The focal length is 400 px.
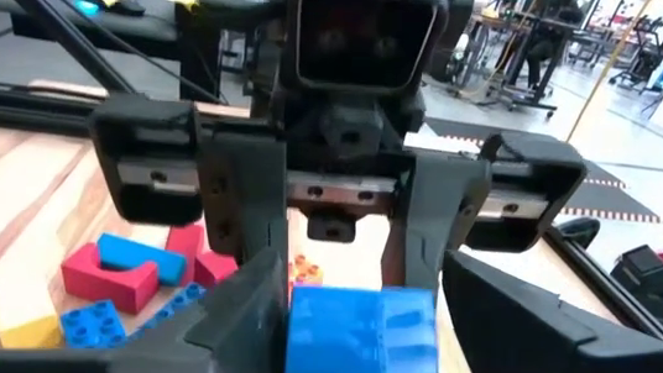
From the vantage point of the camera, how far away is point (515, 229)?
186mm

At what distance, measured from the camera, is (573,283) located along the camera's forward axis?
458mm

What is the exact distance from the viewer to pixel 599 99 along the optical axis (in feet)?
17.703

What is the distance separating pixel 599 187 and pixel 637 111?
297.2 centimetres

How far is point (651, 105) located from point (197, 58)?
6.235 metres

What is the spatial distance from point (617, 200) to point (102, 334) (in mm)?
3614

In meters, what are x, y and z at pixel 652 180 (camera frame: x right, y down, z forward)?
(2.862, -0.048, 3.590)

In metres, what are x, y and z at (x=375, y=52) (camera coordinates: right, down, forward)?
(0.015, -0.047, 0.145)

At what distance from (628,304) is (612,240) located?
2.495 meters

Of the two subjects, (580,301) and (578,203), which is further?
(578,203)

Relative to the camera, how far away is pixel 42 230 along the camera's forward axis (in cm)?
35.7

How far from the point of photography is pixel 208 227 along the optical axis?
0.505 ft

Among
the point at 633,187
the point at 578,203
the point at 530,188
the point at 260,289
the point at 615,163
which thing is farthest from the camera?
the point at 615,163

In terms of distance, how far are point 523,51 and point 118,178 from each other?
5.243m

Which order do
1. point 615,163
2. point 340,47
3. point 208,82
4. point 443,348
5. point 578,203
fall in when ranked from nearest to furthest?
point 340,47
point 443,348
point 208,82
point 578,203
point 615,163

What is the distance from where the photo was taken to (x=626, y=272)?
1.562 metres

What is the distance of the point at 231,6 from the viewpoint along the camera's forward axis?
0.802m

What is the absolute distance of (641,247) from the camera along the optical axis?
158.0cm

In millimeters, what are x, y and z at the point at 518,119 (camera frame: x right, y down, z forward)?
(2034, -730, 4411)

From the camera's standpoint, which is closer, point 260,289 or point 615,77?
point 260,289

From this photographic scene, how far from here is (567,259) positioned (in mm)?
493

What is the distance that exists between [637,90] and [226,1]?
251.63 inches

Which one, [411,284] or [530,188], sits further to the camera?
[530,188]
